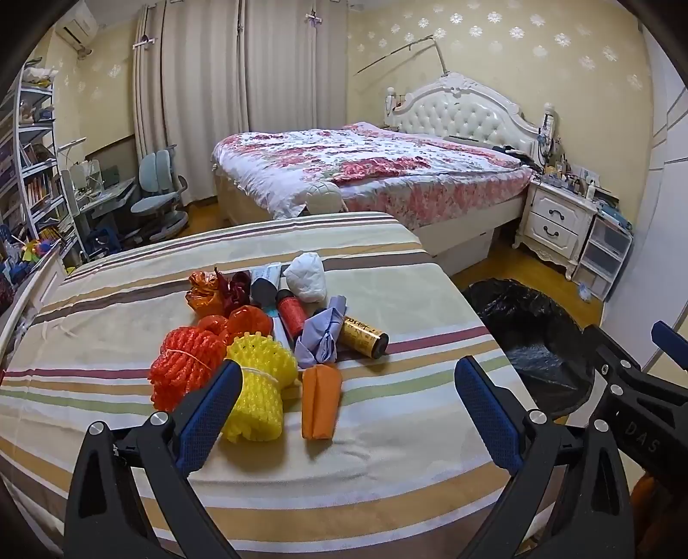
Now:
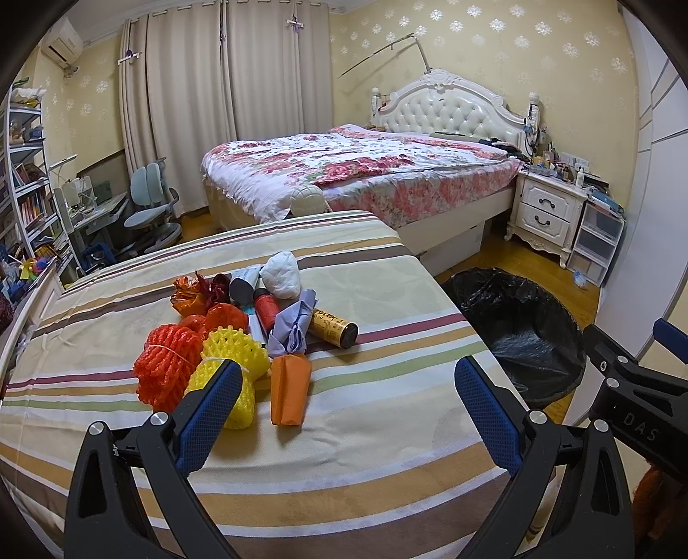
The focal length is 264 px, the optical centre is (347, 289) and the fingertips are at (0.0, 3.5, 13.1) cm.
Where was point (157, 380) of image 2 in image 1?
[177, 390]
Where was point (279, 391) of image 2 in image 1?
[312, 403]
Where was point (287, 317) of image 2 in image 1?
[318, 325]
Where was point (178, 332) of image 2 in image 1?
[200, 336]
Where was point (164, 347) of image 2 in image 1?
[184, 352]
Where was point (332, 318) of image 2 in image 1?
[364, 327]
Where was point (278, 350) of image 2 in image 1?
[307, 359]
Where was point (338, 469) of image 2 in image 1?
[369, 483]
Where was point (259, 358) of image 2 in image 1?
[288, 367]
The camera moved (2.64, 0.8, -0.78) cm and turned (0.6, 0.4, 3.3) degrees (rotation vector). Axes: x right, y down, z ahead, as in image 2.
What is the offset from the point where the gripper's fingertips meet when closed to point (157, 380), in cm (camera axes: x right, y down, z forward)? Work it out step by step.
Match in image 1: (177, 390)
Lens distortion: too large to triangulate
Estimated depth ≈ 13.8 cm
Right of the camera ≈ -13.0 cm
Down from the camera ≈ 6.2 cm
From the fingertips = (right, down, depth) - fingertips = (-13.0, 6.2, 13.8) - (0.0, 3.5, 13.1) = (-13.0, 2.7, 0.7) cm
Is that point where the fingertips would close? no
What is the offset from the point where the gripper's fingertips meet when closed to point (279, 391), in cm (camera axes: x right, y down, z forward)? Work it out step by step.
Match in image 1: (312, 403)
Lens distortion: too large to triangulate
Estimated depth ≈ 16.8 cm
Right of the camera ≈ -4.7 cm
Down from the camera ≈ 7.0 cm
From the fingertips = (right, down, depth) - fingertips = (-4.7, 7.0, 16.8) - (0.0, 3.5, 13.1) = (-4.7, 3.5, 3.7) cm
Is that point where the fingertips would close? no
